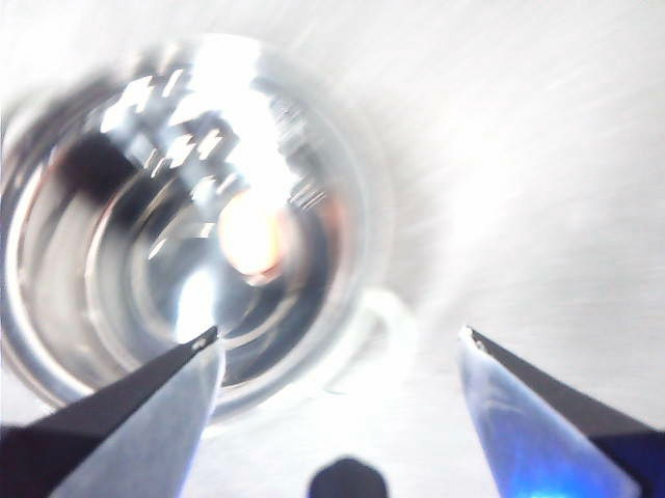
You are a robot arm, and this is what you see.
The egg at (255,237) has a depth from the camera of 38.8 cm.
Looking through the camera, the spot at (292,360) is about 26.6 cm away.
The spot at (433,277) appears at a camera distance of 40.0 cm.
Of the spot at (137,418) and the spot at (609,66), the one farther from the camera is the spot at (609,66).
